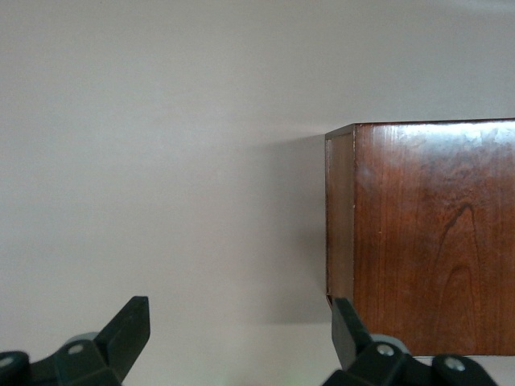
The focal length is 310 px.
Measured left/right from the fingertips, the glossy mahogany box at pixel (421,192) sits 23.1 centimeters right.
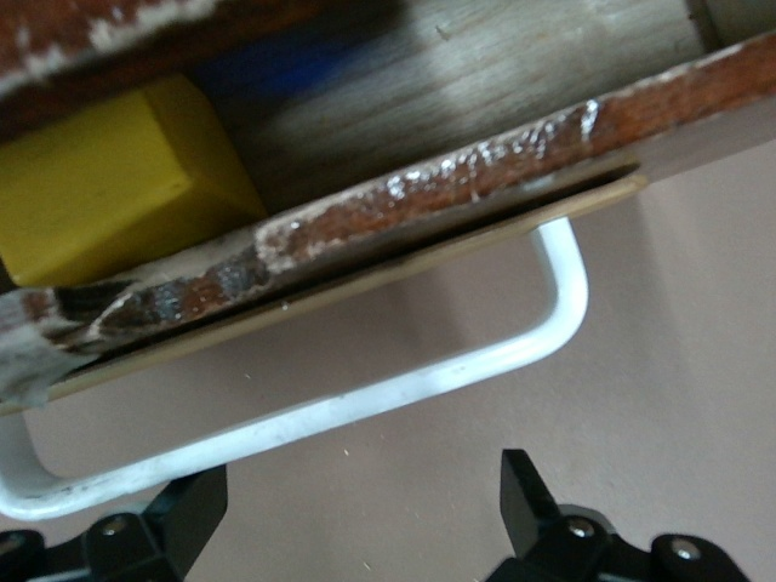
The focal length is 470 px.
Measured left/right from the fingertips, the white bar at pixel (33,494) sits 8.6 centimeters left.
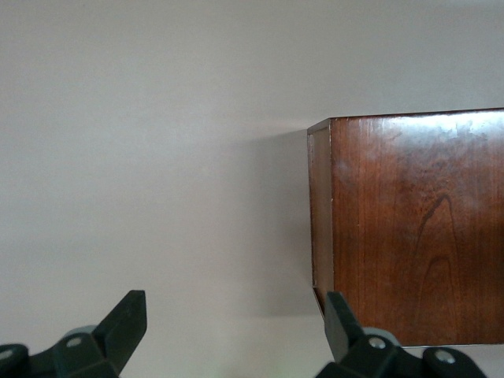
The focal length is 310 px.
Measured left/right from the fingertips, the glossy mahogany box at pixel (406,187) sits 22.1 centimeters right.
